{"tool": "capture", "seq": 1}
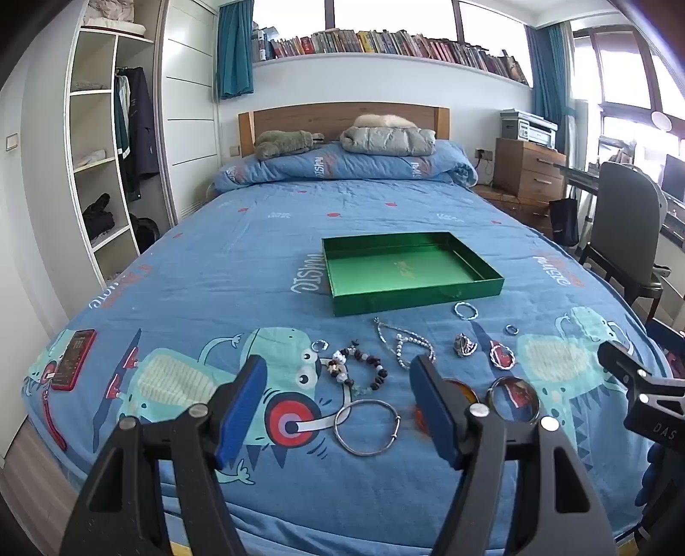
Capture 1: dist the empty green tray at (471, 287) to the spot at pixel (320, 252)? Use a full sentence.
The distance separating the empty green tray at (471, 287) and the spot at pixel (320, 252) is roughly 32.3 cm.
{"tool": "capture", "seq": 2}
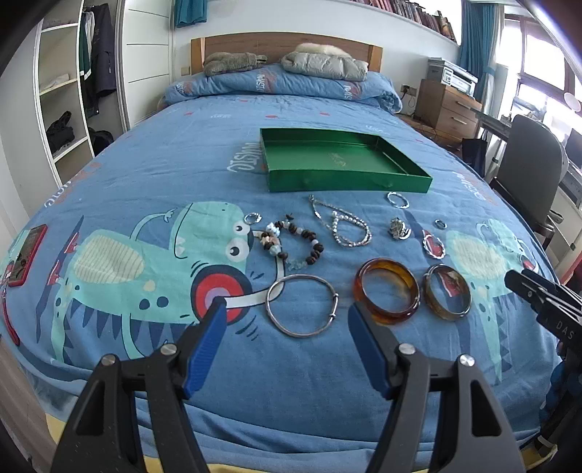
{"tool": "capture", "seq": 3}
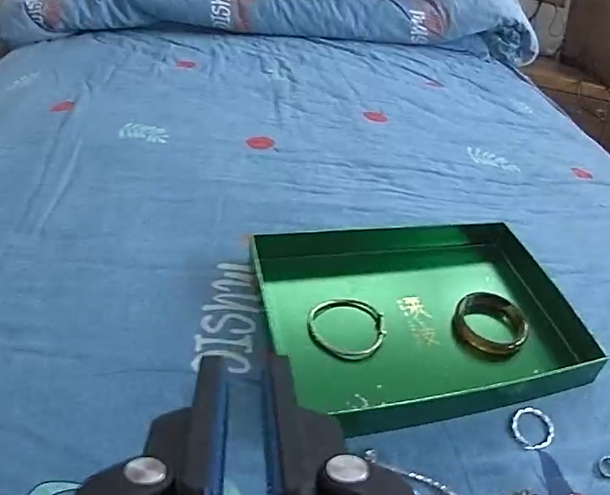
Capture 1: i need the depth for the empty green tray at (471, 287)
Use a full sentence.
Measured from the camera, the empty green tray at (471, 287) is 38.8 cm away.
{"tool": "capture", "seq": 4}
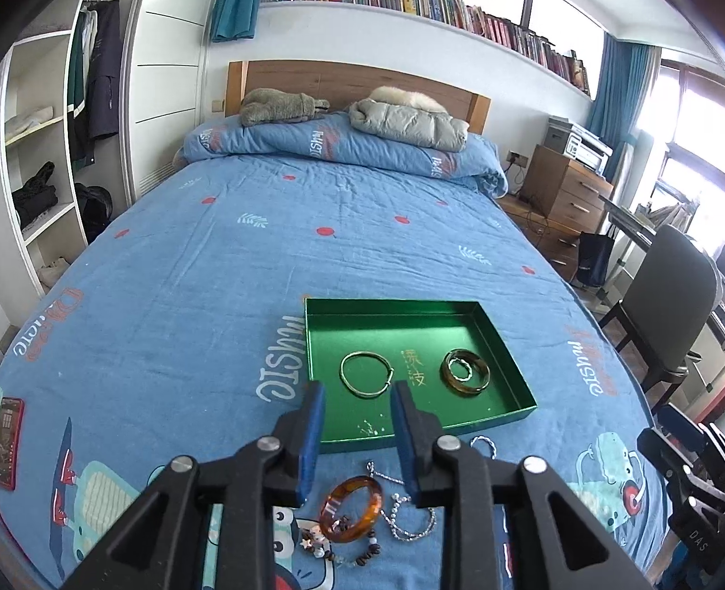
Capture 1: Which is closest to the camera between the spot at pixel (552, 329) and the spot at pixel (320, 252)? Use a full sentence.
Weighing the spot at pixel (552, 329) against the spot at pixel (320, 252) for camera distance, the nearer is the spot at pixel (552, 329).
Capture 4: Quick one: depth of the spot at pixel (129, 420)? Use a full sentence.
Looking through the camera, the spot at pixel (129, 420) is about 24.8 cm away.
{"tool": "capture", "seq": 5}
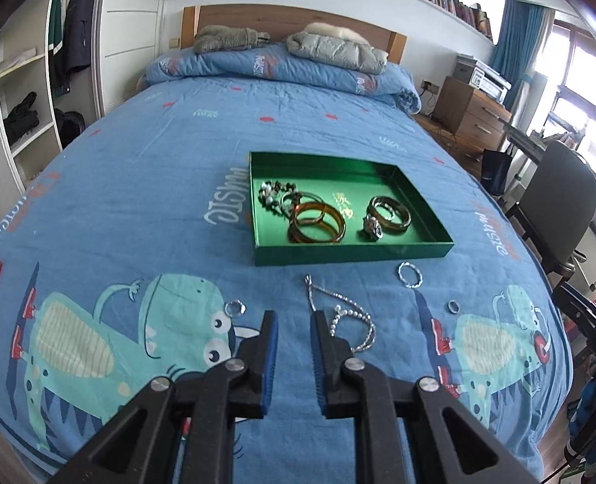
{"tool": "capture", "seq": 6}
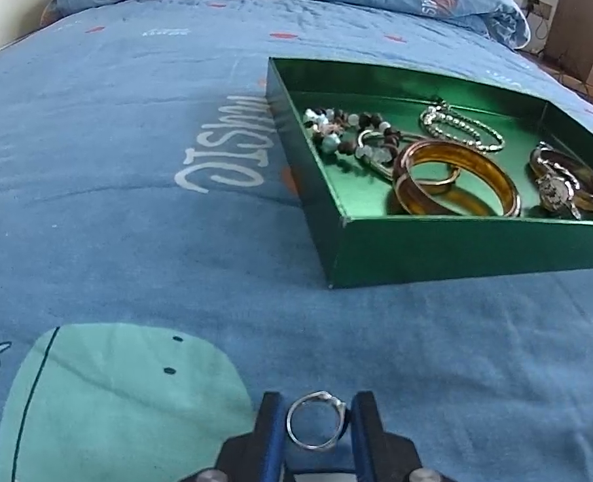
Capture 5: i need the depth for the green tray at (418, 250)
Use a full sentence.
Looking through the camera, the green tray at (418, 250) is about 31.7 cm away.
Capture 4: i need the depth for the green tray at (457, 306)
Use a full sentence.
The distance from the camera to the green tray at (457, 306) is 48.3 cm.
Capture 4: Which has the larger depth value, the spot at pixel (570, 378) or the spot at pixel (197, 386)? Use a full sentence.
When the spot at pixel (570, 378) and the spot at pixel (197, 386) are compared by camera distance, the farther is the spot at pixel (570, 378).
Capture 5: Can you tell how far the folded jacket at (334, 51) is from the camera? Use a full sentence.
The camera's distance to the folded jacket at (334, 51) comes out to 98.7 cm.
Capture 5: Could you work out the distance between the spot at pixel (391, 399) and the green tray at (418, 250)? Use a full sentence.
The distance separating the spot at pixel (391, 399) and the green tray at (418, 250) is roughly 29.7 cm.
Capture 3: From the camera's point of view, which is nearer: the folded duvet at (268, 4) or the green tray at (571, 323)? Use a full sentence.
Weighing the folded duvet at (268, 4) against the green tray at (571, 323) for camera distance, the nearer is the green tray.
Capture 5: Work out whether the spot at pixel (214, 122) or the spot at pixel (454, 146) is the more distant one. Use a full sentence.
Comparing the spot at pixel (454, 146) and the spot at pixel (214, 122), the more distant object is the spot at pixel (454, 146).
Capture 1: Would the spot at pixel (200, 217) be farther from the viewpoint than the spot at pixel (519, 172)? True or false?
false
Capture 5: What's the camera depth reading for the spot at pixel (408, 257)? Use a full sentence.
The distance between the lens and the spot at pixel (408, 257) is 32.5 cm.
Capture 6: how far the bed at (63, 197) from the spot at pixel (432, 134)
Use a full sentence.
The distance of the bed at (63, 197) from the spot at pixel (432, 134) is about 25.3 cm.
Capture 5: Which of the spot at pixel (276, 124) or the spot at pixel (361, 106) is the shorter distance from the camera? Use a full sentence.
Comparing the spot at pixel (276, 124) and the spot at pixel (361, 106), the smaller distance from the camera belongs to the spot at pixel (276, 124).
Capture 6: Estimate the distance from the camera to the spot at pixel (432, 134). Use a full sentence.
The camera sees the spot at pixel (432, 134) at a depth of 28.6 cm.
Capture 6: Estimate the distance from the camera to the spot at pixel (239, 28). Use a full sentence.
The picture puts the spot at pixel (239, 28) at a depth of 57.4 cm.
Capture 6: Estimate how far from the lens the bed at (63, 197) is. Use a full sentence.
The bed at (63, 197) appears at a camera distance of 19.7 cm.
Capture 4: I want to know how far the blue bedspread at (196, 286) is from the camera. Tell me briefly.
The depth of the blue bedspread at (196, 286) is 44.7 cm.
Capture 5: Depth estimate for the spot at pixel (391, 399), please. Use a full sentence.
Along the camera's viewing axis, the spot at pixel (391, 399) is 5.8 cm out.
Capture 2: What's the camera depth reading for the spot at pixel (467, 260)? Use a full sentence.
Measured from the camera, the spot at pixel (467, 260) is 25.2 cm away.
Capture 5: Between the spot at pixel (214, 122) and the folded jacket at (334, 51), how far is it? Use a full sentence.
As the crow flies, the folded jacket at (334, 51) to the spot at pixel (214, 122) is 89.7 cm.
